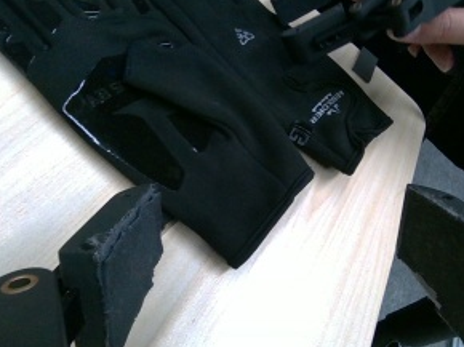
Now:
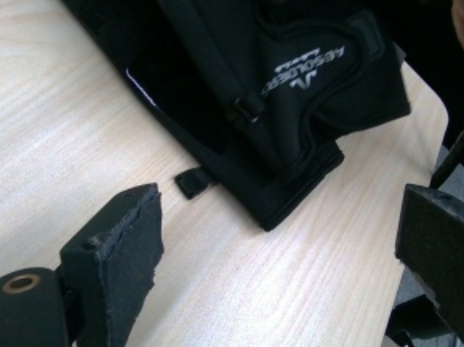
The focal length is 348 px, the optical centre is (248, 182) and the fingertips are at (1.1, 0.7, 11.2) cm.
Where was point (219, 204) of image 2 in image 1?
[178, 243]
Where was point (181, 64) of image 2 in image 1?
[127, 94]
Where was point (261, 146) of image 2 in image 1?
[222, 175]
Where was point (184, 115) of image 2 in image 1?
[132, 151]
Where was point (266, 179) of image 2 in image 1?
[230, 211]
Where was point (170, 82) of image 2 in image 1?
[114, 115]
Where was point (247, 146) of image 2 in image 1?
[207, 176]
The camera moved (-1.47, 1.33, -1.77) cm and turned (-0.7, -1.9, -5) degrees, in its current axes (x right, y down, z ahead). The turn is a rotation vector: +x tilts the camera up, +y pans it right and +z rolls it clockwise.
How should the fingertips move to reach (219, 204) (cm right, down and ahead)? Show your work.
In image 1: (178, 243)
Lens distortion: small
Corrected for the turn = (178, 243) rotated by (0.7, 1.9, 5) degrees = (185, 232)
Parallax in x = 185 − 219 = -34 px
Pixels from centre = 185 − 248 = -63 px
Depth = (focal length × move right − pixels from centre × move ahead) / parallax = (348 × (-1.47) − (-63) × (-1.77)) / (-34) = (-511.56 − 111.51) / (-34) = -623.07 / (-34) = 18.3 cm
Right of the camera = (x − centre x) × depth / focal length = (219 − 248) × 18.3 / 348 = -1.5 cm
Down from the camera = (y − centre y) × depth / focal length = (204 − 182) × 18.3 / 348 = 1.2 cm
Offset = (right, down, depth) − fingertips = (-1.5, 1.2, 18.3) − (1.1, 0.7, 11.2) = (-2.6, 0.5, 7.1) cm
Would closing now pinch that exact spot? no
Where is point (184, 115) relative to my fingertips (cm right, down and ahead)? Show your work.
In image 1: (132, 151)
Lens distortion: small
Corrected for the turn = (132, 151) rotated by (0.7, 1.9, 5) degrees = (148, 138)
Parallax in x = 148 − 184 = -36 px
Pixels from centre = 148 − 248 = -100 px
Depth = (focal length × move right − pixels from centre × move ahead) / parallax = (348 × (-1.47) − (-100) × (-1.77)) / (-36) = (-511.56 − 177) / (-36) = -688.56 / (-36) = 19.1 cm
Right of the camera = (x − centre x) × depth / focal length = (184 − 248) × 19.1 / 348 = -3.5 cm
Down from the camera = (y − centre y) × depth / focal length = (115 − 182) × 19.1 / 348 = -3.7 cm
Offset = (right, down, depth) − fingertips = (-3.5, -3.7, 19.1) − (1.1, 0.7, 11.2) = (-4.6, -4.4, 7.9) cm
Would closing now pinch that exact spot? no
